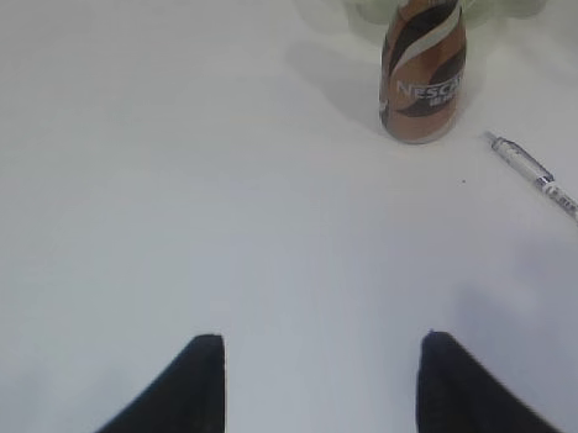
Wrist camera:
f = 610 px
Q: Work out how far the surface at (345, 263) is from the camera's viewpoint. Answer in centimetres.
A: 41.5 cm.
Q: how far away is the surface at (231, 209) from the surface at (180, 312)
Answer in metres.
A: 0.084 m.
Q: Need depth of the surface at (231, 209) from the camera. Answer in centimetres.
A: 44.6 cm.
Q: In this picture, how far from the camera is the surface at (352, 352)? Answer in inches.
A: 15.1 in.
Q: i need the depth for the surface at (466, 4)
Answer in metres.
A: 0.468 m.
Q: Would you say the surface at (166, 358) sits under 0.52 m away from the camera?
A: Yes.
